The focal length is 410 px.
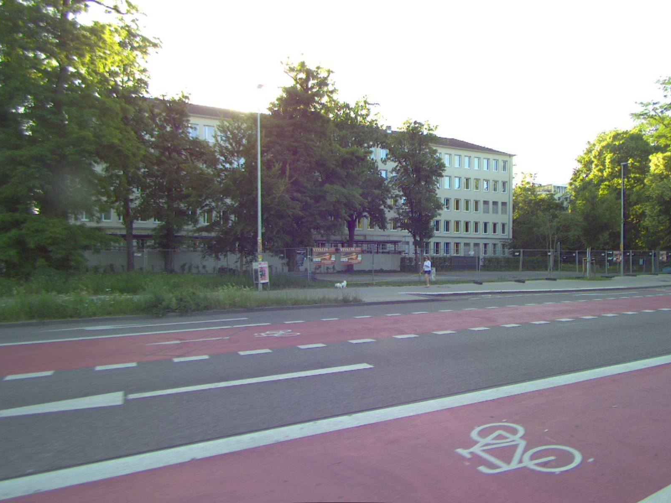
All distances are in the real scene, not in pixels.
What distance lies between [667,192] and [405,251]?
30.3 meters

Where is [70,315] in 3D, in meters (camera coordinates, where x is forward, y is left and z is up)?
(10.96, 6.94, -1.63)

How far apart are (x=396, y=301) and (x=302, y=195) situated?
42.3 feet

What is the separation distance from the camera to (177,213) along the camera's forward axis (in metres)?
37.9

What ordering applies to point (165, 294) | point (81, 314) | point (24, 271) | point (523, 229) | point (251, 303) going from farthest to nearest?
point (523, 229), point (24, 271), point (251, 303), point (165, 294), point (81, 314)

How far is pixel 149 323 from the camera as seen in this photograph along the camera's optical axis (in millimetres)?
9804

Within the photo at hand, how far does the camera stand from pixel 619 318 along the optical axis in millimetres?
9899

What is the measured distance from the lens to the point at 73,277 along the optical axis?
16.1 metres

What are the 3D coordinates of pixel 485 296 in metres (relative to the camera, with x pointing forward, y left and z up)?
(16.72, -6.12, -1.77)

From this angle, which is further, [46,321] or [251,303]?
[251,303]

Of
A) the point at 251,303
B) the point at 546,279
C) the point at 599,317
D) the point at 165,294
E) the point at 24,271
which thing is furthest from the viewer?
the point at 546,279

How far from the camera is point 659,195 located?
45936 mm

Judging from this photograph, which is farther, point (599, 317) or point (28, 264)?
point (28, 264)

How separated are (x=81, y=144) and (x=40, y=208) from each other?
193 inches

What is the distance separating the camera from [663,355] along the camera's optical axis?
6070 mm

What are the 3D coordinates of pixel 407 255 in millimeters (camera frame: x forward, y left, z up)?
(48576, -8586, -422)

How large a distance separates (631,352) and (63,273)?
18821 millimetres

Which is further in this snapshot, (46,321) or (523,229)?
(523,229)

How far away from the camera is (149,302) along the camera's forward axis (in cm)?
1206

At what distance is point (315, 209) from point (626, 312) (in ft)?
59.3

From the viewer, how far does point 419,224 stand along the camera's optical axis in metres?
45.2

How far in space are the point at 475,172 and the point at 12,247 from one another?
197ft

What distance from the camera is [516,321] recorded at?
9.51 meters
